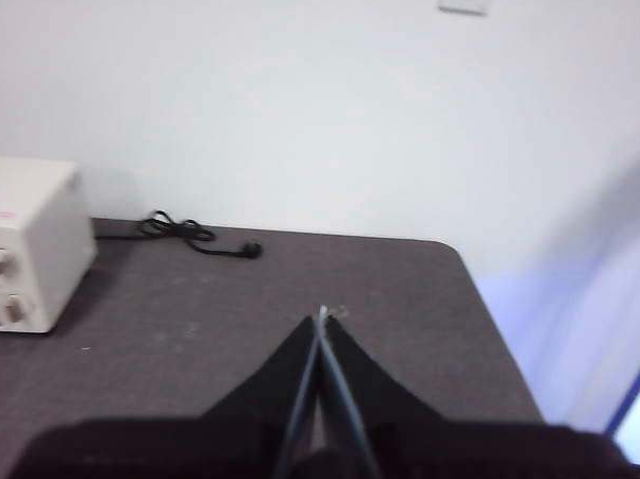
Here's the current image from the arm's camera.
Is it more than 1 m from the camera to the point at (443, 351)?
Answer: no
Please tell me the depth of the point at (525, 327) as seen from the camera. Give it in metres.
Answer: about 1.207 m
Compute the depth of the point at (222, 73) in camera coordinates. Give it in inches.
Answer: about 33.5 in
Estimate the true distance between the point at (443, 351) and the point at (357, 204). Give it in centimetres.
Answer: about 36.4 cm
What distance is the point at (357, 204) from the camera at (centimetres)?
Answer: about 101.3 cm
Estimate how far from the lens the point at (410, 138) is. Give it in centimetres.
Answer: about 93.3 cm
